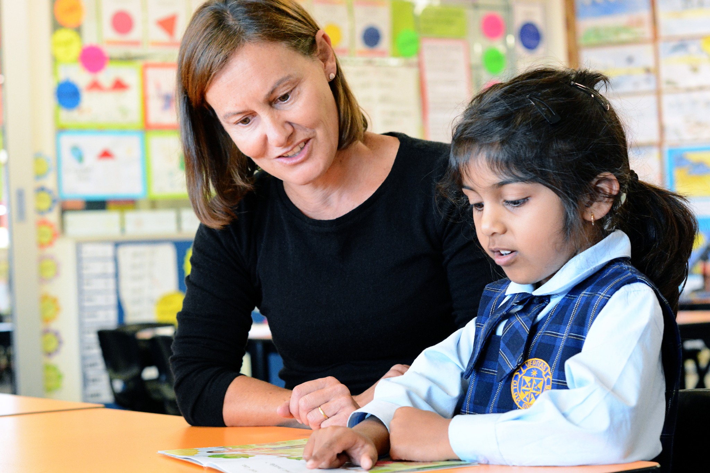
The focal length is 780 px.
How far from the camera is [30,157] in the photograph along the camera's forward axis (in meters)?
3.31

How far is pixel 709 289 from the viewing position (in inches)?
155

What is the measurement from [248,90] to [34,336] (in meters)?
2.45

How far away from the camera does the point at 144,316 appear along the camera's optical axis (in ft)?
11.4

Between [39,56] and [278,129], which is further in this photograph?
[39,56]

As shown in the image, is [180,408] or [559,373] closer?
[559,373]

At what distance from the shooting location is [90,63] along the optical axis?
3.40 metres

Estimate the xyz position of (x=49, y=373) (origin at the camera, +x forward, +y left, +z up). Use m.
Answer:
(3.32, 1.31, -0.59)

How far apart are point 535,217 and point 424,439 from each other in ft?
1.07

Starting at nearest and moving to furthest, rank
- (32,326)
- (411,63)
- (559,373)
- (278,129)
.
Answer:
(559,373)
(278,129)
(32,326)
(411,63)

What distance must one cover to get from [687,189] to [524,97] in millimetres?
3436

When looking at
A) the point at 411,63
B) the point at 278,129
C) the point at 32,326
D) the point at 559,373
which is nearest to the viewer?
the point at 559,373

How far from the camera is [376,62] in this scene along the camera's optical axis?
400 cm

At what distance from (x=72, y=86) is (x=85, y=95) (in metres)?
0.07

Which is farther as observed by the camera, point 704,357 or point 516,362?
point 704,357

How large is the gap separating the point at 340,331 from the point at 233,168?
397mm

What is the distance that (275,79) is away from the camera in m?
1.27

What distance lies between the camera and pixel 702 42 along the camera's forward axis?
4234mm

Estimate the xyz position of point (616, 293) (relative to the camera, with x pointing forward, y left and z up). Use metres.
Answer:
(0.90, -0.30, -0.07)

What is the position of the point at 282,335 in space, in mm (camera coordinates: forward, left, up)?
(1450, 136, -184)

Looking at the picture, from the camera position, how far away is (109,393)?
340 cm

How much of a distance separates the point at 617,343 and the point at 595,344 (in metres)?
0.03

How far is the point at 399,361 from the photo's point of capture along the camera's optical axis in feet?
4.59
